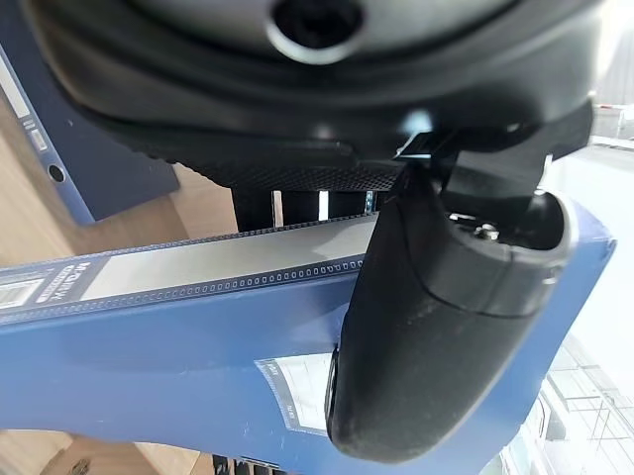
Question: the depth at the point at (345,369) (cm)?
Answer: 8.5 cm

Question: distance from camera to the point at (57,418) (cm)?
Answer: 15.1 cm

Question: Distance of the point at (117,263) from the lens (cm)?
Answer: 11.6 cm

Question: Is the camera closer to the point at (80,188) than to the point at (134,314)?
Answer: no

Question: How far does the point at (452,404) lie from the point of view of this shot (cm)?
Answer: 7.3 cm

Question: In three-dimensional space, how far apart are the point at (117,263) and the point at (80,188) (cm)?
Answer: 45.2 cm

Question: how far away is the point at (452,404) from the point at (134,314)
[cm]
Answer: 10.1 cm

